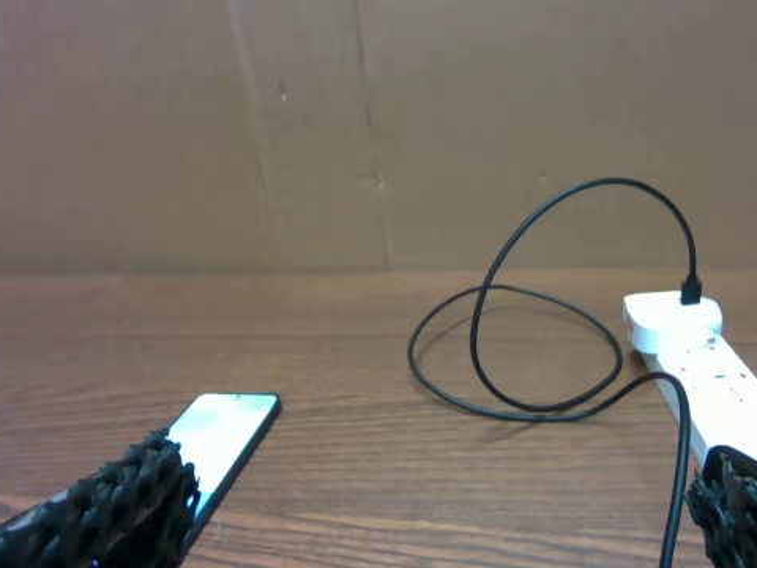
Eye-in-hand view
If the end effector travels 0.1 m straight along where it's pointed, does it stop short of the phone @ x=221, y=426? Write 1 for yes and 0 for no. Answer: 1
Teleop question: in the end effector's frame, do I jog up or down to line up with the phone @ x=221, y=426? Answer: down
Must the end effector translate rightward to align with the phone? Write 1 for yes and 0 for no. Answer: 0
